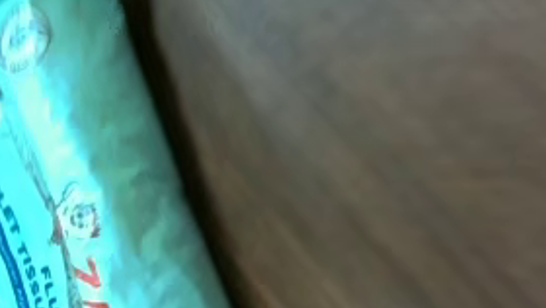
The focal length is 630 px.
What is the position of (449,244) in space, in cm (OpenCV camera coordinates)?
(3.2, 1.7, 12.7)

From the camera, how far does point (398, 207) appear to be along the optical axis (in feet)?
0.425

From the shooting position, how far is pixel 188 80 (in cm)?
14.3

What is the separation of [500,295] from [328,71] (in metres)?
0.051

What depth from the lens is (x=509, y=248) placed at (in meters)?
0.123

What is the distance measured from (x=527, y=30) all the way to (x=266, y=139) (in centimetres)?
5.1

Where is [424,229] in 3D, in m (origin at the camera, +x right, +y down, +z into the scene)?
(0.027, 0.014, 0.128)

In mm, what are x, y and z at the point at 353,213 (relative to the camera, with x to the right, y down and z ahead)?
(15, 12, 133)

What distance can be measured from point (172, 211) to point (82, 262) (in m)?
0.020

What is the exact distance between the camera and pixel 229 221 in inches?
5.64

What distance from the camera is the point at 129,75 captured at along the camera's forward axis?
0.130 meters

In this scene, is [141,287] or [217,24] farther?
[217,24]

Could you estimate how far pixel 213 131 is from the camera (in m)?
0.142

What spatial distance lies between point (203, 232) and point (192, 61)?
0.129 feet

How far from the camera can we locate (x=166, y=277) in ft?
0.397

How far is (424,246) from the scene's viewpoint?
5.07 inches

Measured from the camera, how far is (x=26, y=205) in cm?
12.7

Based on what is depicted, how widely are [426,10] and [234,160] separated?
0.160ft
